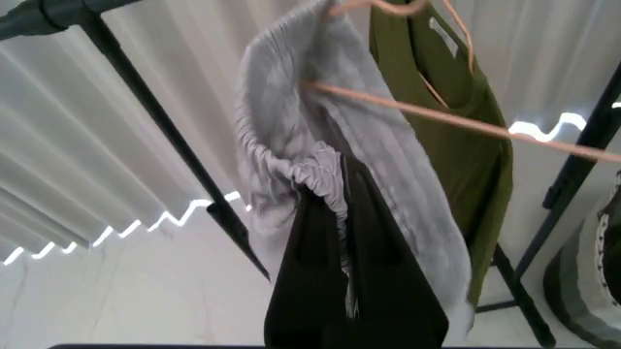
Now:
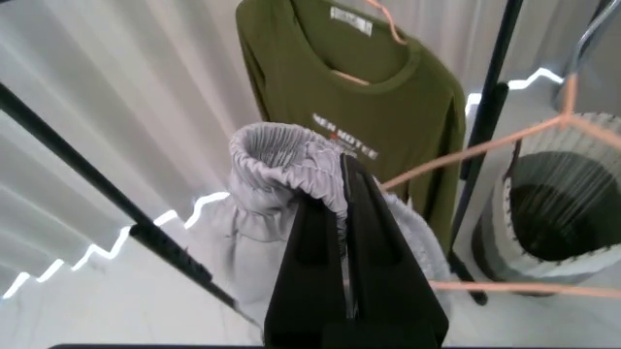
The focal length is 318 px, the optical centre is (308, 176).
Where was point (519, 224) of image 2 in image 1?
[609, 268]
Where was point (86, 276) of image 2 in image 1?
[158, 239]
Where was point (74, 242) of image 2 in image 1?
[152, 207]
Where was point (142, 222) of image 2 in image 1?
[217, 199]
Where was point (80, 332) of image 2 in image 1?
[147, 286]
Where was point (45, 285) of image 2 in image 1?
[124, 240]
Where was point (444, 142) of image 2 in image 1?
moved
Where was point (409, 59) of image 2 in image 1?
moved
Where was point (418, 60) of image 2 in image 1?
moved
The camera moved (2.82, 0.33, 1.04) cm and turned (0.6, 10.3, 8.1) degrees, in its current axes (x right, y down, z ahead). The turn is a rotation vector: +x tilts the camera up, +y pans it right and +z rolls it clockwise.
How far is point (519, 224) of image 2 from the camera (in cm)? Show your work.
Match in image 1: (609, 268)
Lens distortion: small
Corrected for the turn = (609, 268) rotated by (-0.6, -10.3, -8.1) degrees = (524, 225)
Shift in x = 524 - 519 = 5 px, too small to triangulate
Depth ≈ 114.0 cm
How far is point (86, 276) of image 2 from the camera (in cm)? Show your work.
Match in image 1: (158, 239)
Lens distortion: small
Corrected for the turn = (158, 239) rotated by (-0.6, -10.3, -8.1) degrees = (93, 277)
Shift in x = 93 - 86 = 7 px, too small to triangulate
Depth ≈ 143.2 cm
